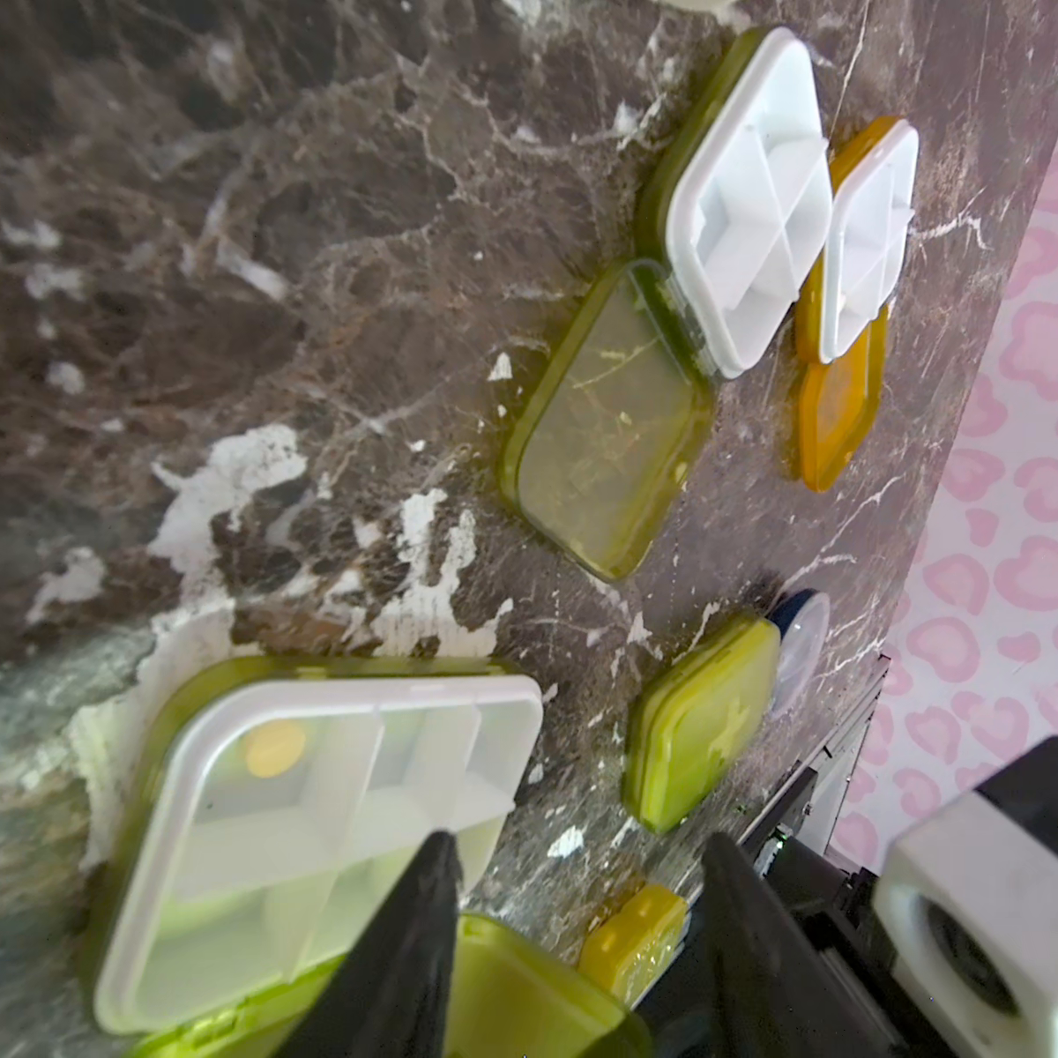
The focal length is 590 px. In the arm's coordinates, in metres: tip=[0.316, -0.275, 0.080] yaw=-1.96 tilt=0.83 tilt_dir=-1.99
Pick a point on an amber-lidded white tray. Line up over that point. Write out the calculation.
Amber-lidded white tray: pixel (866, 237)
Spot straight below the gripper: (402, 701)
Gap right in the image ~ 0.203 m
Gap up in the image ~ 0.075 m
Image right, in the arm's axes = (cos(yaw), sin(yaw)) = (cos(-1.96), sin(-1.96)) = (-0.379, -0.925)
Image up, in the arm's axes = (-sin(yaw), cos(yaw)) = (0.925, -0.379)
Move = gap right * image right + gap up * image up = 0.203 * (-0.379, -0.925) + 0.075 * (0.925, -0.379) = (-0.008, -0.216) m
New position = tip + move = (0.316, -0.275) + (-0.008, -0.216) = (0.308, -0.491) m
Distance to move = sqrt((-0.008)**2 + (-0.216)**2) = 0.216 m
Lined up before moving (within 0.02 m)? 0.216 >= 0.02, so no
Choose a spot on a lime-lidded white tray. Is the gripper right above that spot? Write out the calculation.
Lime-lidded white tray: pixel (747, 200)
Spot straight below the gripper: (402, 701)
Gap right in the image ~ 0.115 m
Gap up in the image ~ 0.087 m
Image right, in the arm's axes = (cos(yaw), sin(yaw)) = (cos(-1.96), sin(-1.96)) = (-0.379, -0.925)
Image up, in the arm's axes = (-sin(yaw), cos(yaw)) = (0.925, -0.379)
Move = gap right * image right + gap up * image up = 0.115 * (-0.379, -0.925) + 0.087 * (0.925, -0.379) = (0.037, -0.139) m
New position = tip + move = (0.316, -0.275) + (0.037, -0.139) = (0.353, -0.414) m
Distance to move = sqrt(0.037**2 + (-0.139)**2) = 0.144 m
Lined up (within 0.02 m)? 0.144 >= 0.02, so no
